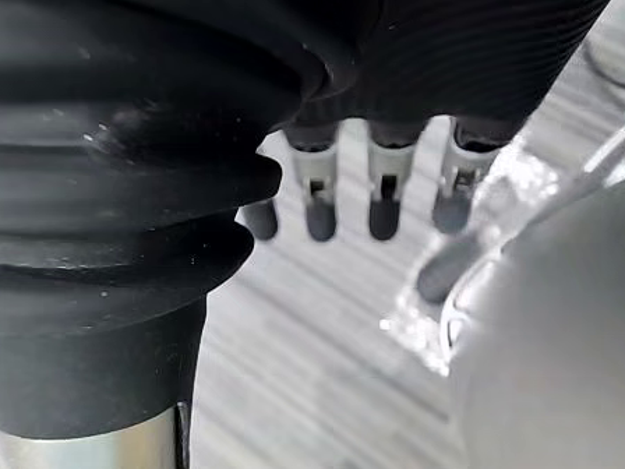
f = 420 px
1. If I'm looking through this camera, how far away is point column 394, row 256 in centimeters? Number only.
57.4
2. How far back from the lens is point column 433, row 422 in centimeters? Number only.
53.7
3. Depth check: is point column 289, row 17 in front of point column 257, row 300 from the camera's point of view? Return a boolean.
true
